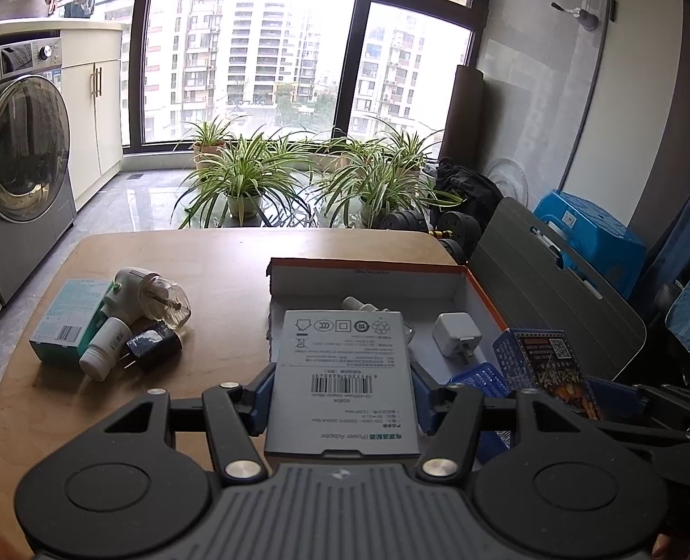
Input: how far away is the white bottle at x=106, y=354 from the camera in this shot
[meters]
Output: ~0.229 meters.
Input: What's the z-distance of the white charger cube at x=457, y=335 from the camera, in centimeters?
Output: ~31.2 centimeters.
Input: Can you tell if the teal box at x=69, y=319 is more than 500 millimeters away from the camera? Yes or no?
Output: No.
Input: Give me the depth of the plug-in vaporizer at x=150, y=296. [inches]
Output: ~11.0 inches.
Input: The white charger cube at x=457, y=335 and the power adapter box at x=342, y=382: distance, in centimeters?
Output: ~21.6 centimeters.
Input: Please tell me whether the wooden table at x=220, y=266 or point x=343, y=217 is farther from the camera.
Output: Point x=343, y=217.
